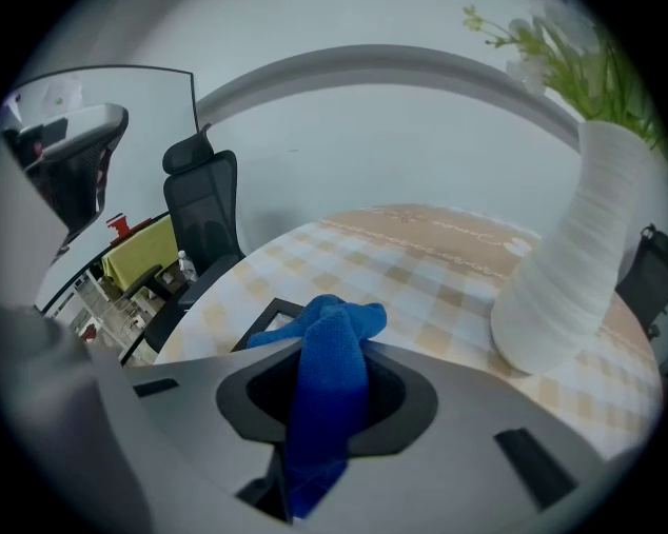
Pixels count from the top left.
[request] Find the distance between the point at (x=211, y=248) and the camera. I need it in cm.
[reply] 63.8 cm
[request] How far away from the viewer does the point at (x=407, y=312) sit in cm?
[reply] 16.0 cm
[request] camera to the point at (x=384, y=196) distance pls
I need it in cm.
[reply] 87.5 cm
[request] What's the camera depth reading for the point at (x=353, y=210) in cm?
[reply] 44.9 cm
[request] The point at (x=348, y=356) and the point at (x=282, y=188): which of them is farther from the lens?
[reply] the point at (x=282, y=188)
[request] Give the depth of the point at (x=456, y=180) relative to the camera. I need it in cm.
[reply] 71.8 cm
[request] What is the true 3D distance from the point at (x=407, y=312) to the point at (x=282, y=188) in cm?
[reply] 106.3 cm
